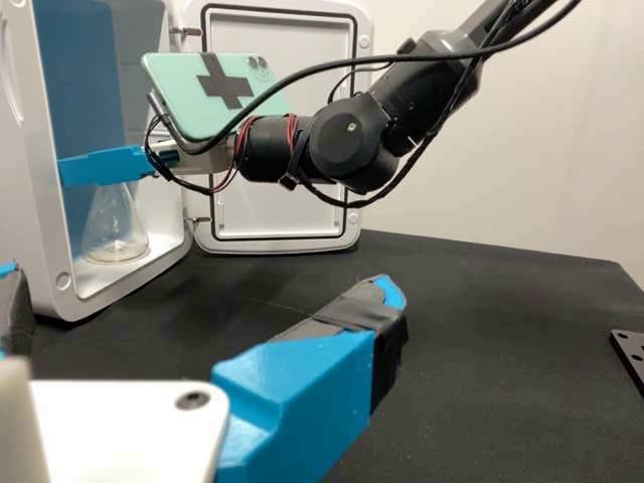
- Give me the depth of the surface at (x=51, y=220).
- Approx. 43.7 cm
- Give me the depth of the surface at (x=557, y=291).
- Approx. 65.6 cm
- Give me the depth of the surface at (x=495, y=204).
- Approx. 81.6 cm
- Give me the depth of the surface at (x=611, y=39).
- Approx. 69.6 cm
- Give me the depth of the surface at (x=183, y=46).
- Approx. 60.2 cm
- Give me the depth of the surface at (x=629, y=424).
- Approx. 39.4 cm
